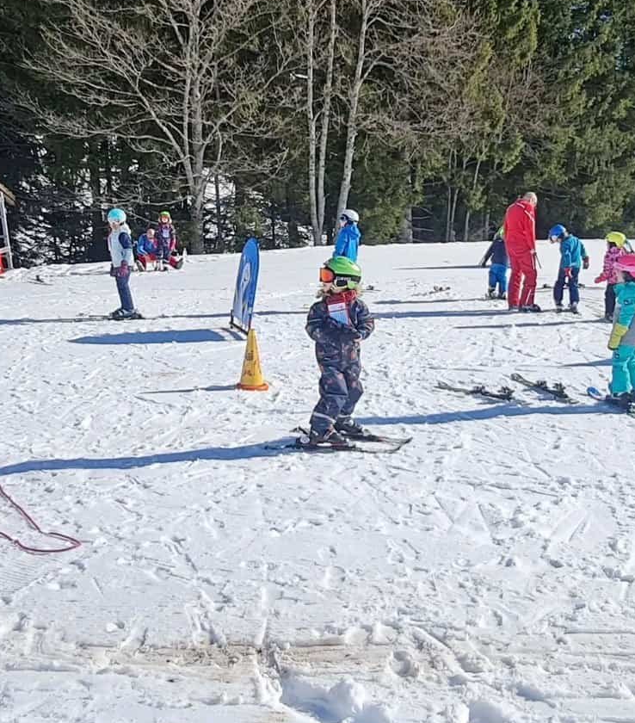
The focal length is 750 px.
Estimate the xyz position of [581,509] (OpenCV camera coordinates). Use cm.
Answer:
(187, 104, 528)

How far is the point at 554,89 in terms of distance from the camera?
29947mm

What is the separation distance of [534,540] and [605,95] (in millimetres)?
31400

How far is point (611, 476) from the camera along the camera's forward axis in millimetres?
5858

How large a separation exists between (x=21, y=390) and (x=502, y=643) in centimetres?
683

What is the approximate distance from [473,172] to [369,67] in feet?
21.8

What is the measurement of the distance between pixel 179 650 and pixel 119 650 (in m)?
0.30

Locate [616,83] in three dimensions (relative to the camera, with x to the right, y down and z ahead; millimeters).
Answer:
(13056, -12115, 31512)

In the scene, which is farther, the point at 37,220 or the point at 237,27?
the point at 37,220

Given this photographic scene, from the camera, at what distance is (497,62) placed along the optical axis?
29053 mm

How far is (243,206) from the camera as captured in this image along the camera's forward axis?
29.7 metres

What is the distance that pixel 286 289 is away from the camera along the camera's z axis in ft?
52.8

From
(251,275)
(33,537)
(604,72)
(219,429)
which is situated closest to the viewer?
(33,537)

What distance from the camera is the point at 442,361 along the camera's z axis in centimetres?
973

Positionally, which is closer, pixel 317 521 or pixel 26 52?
pixel 317 521

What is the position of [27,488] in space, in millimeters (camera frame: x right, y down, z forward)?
(-2254, 981, 5975)

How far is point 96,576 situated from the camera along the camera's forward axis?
4.57 m

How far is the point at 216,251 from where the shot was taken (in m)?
31.8

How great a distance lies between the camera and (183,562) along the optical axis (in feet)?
15.4

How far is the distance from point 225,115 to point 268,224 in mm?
6987

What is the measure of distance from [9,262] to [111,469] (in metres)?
18.6

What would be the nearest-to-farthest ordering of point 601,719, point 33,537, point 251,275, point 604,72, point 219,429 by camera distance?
point 601,719 → point 33,537 → point 219,429 → point 251,275 → point 604,72

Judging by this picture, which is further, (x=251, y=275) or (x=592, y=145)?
(x=592, y=145)
